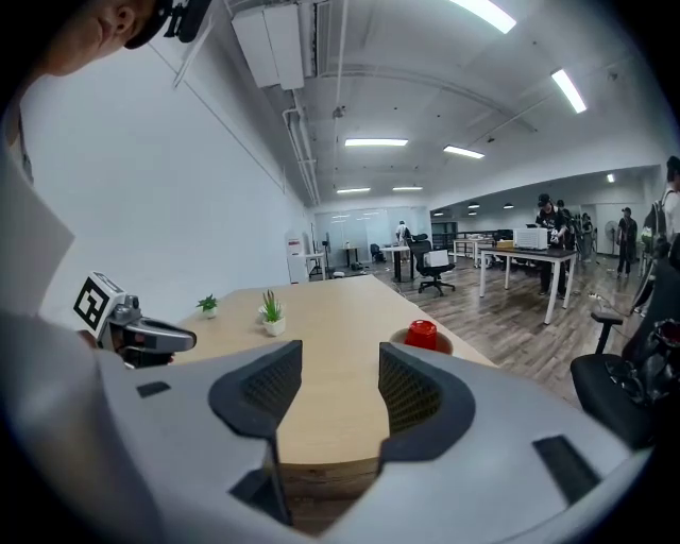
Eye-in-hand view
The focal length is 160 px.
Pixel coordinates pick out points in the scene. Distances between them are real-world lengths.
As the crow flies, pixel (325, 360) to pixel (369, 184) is 5.79 meters.
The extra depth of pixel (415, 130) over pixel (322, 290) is 2.08 meters.
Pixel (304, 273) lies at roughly 2.87 meters from the camera.
